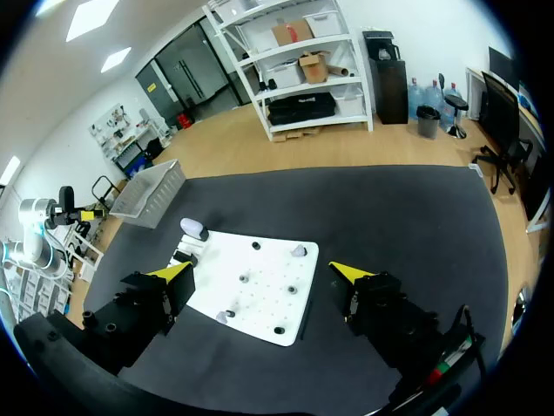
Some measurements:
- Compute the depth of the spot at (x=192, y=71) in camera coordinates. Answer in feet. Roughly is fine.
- around 10 feet
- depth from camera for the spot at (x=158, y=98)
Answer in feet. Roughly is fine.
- around 11 feet
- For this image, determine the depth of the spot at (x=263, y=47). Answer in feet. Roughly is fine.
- around 4 feet
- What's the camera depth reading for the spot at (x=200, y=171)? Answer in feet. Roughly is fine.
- around 7 feet
